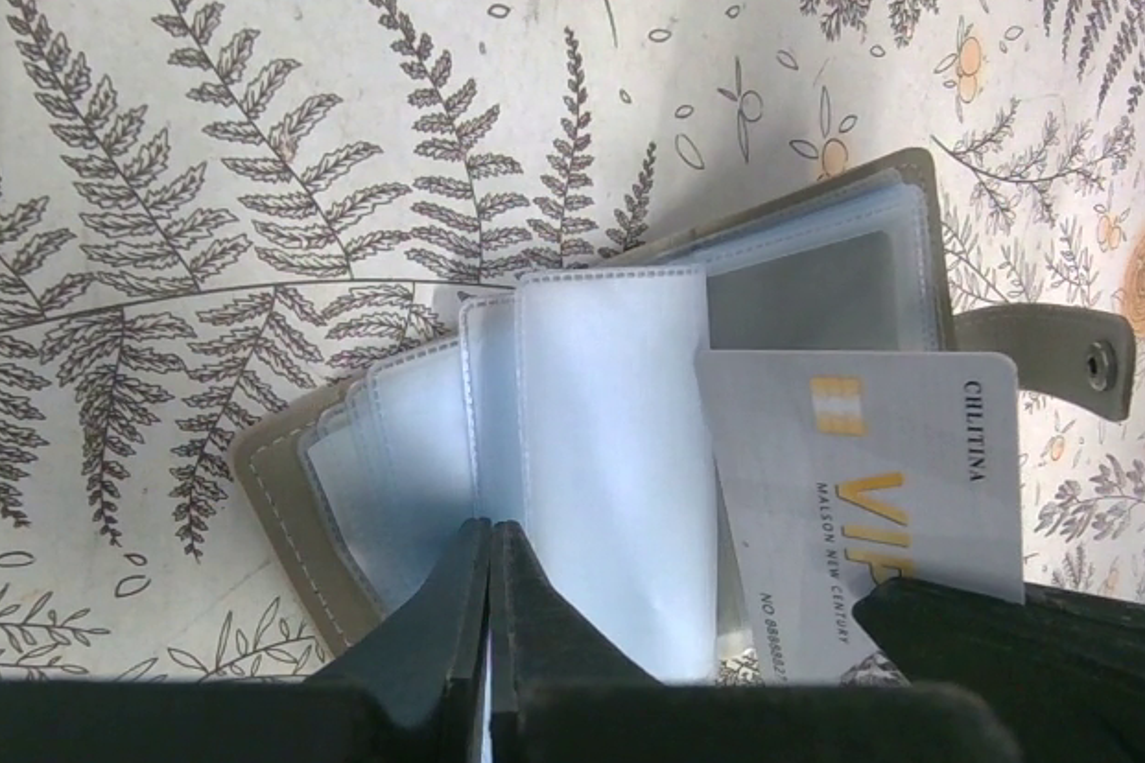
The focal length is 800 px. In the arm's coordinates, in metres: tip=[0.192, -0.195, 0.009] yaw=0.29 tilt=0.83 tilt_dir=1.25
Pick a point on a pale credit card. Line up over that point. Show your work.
Pale credit card: at (865, 439)
Spot straight below the gripper: (473, 526)
Error right in the picture ≈ 0.050 m
Error up in the picture ≈ 0.021 m
Picture right, in the arm's axes = (cos(yaw), sin(yaw)) = (cos(0.29), sin(0.29)) = (0.958, 0.286)
Picture up, in the arm's axes = (-sin(yaw), cos(yaw)) = (-0.286, 0.958)
Move = error right * picture right + error up * picture up = 0.050 * (0.958, 0.286) + 0.021 * (-0.286, 0.958) = (0.042, 0.034) m
Goal = tip + move = (0.192, -0.195) + (0.042, 0.034) = (0.234, -0.161) m
Length of the move = sqrt(0.042^2 + 0.034^2) = 0.054 m
Lined up to begin with (within 0.02 m)? 0.054 >= 0.02, so no
